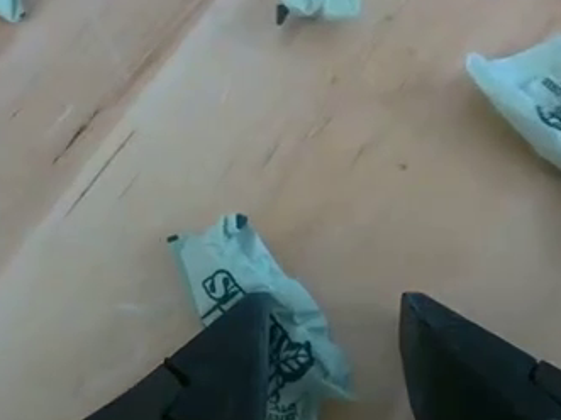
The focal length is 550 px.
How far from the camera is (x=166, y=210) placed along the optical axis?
0.13 metres

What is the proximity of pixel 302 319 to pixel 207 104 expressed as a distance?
6.1 centimetres

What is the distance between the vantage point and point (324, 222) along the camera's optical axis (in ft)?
0.40

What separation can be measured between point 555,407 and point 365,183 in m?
0.07

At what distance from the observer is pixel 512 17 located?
0.14 meters

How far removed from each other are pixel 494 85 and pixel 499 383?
2.79 inches

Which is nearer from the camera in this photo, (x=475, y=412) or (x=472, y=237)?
(x=475, y=412)

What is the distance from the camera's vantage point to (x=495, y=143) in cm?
12.3

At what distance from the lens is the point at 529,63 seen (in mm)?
126

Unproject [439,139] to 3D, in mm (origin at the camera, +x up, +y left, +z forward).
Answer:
(16, -36, 125)

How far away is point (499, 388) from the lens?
0.225ft

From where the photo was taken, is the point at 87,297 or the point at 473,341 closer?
the point at 473,341

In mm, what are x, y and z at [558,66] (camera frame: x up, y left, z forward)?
(32, -63, 124)

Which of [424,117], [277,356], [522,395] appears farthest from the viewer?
[424,117]

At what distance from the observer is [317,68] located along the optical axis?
0.14 m

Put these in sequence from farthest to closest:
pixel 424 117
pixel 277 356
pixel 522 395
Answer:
1. pixel 424 117
2. pixel 277 356
3. pixel 522 395

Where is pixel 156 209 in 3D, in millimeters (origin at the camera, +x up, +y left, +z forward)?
(0, 28, 128)

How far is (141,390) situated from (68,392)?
5.5 centimetres

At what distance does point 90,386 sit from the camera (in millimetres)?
113

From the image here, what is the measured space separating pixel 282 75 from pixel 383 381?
3.01 inches

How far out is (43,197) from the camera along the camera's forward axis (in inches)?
5.26

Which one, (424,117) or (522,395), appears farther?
(424,117)

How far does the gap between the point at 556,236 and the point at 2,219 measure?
125mm
